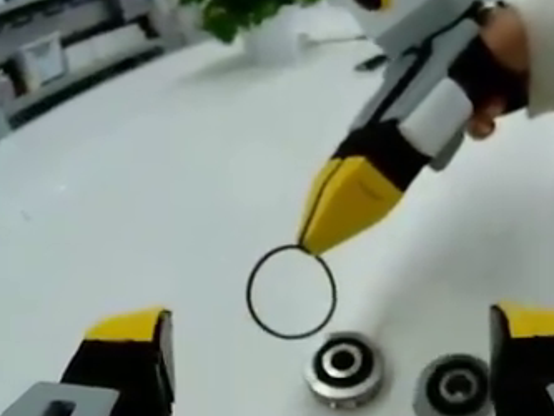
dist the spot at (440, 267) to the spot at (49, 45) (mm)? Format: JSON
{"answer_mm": 2379}
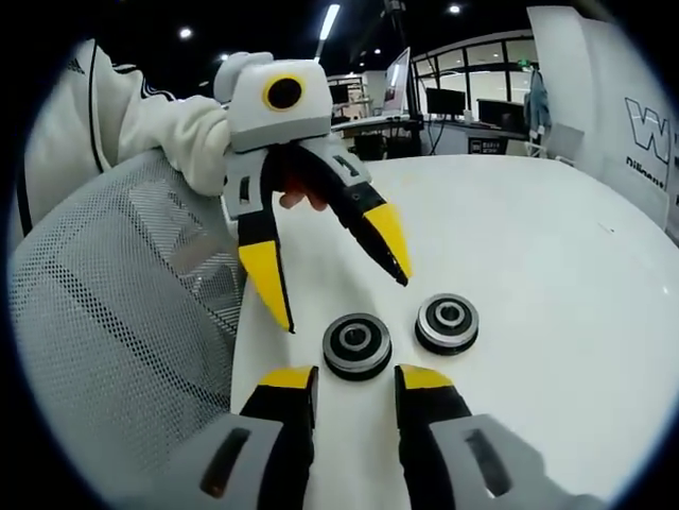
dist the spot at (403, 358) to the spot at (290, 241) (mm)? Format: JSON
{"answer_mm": 195}
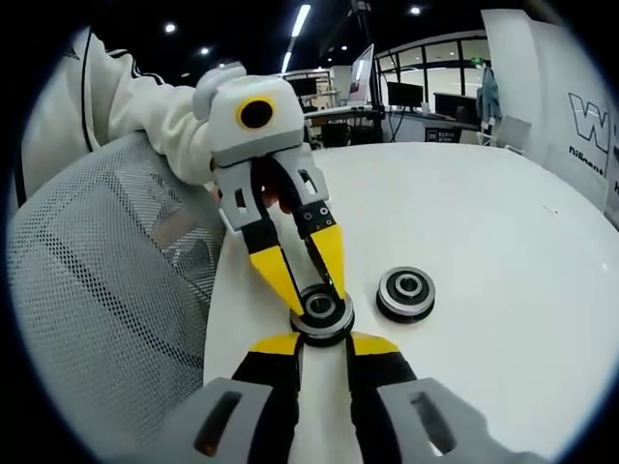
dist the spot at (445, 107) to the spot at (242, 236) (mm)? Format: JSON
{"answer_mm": 3648}
